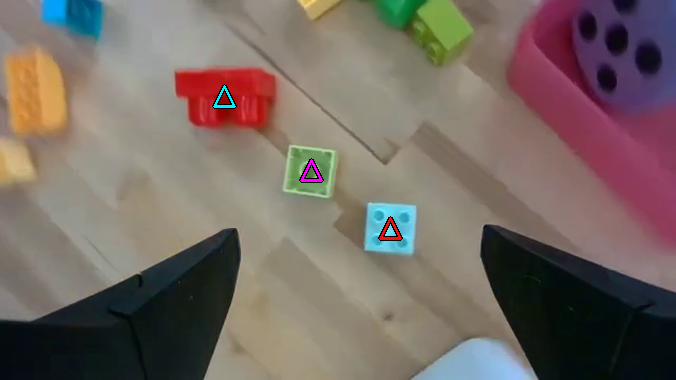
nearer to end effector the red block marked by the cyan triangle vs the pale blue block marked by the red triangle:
the pale blue block
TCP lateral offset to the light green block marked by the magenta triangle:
left 3 centimeters
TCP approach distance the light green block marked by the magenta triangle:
13 centimeters
